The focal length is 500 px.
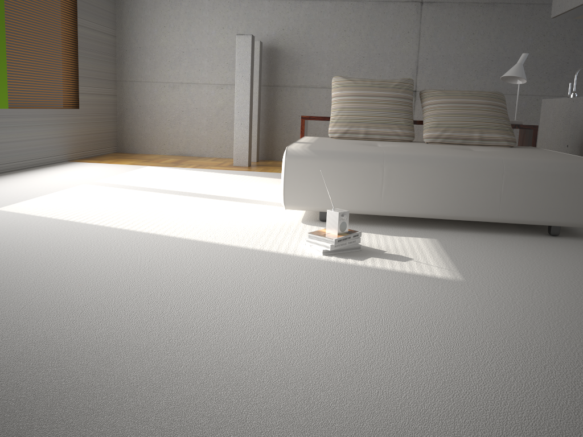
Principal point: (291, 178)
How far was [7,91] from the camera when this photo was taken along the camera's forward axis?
5.21 m

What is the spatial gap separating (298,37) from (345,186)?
435 cm

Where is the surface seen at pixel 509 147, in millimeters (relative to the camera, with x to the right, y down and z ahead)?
(1897, -272, 4384)

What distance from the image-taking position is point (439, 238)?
3.21m

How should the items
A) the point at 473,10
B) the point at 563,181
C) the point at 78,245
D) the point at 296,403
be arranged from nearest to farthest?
the point at 296,403
the point at 78,245
the point at 563,181
the point at 473,10

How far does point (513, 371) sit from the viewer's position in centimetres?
158

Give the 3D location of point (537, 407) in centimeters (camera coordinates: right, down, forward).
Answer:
(68, 63, 138)

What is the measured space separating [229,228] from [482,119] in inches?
100

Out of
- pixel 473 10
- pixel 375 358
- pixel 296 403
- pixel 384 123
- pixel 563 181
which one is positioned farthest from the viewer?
pixel 473 10

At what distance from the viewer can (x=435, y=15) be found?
6.97 metres

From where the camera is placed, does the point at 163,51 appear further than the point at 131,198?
Yes

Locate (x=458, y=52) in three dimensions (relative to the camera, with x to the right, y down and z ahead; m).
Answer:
(2.32, -1.76, 7.01)

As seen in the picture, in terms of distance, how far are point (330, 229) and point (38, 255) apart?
1.53 metres

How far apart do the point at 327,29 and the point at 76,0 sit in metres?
3.46

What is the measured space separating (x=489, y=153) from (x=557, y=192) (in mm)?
522

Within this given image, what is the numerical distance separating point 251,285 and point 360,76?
17.9 ft

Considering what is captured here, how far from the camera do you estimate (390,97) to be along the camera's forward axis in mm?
4694

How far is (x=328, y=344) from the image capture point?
171 centimetres

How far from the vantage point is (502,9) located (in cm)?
687

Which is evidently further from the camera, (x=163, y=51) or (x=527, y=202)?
(x=163, y=51)

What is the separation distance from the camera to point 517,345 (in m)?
1.76

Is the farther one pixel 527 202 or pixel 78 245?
pixel 527 202

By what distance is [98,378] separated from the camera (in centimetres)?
145
